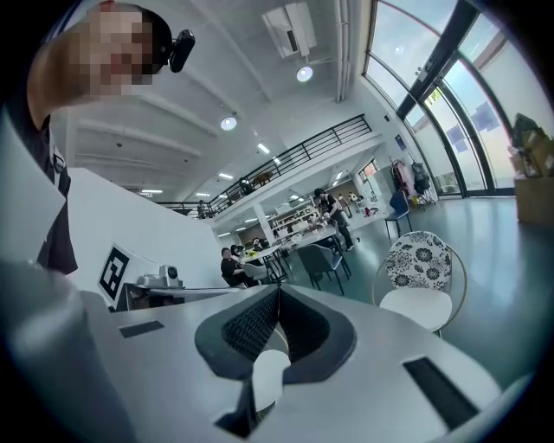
How far off is the spot at (376, 193) from whoever took this picture? Report lengths in cm. Format: JSON
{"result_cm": 566}
Need to know the nearer one: the spot at (300, 110) or the spot at (176, 249). Format: JSON
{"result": "spot at (176, 249)"}
I want to know how far the spot at (369, 215) is from the camera. Report lengths in cm. Format: JSON
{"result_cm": 569}
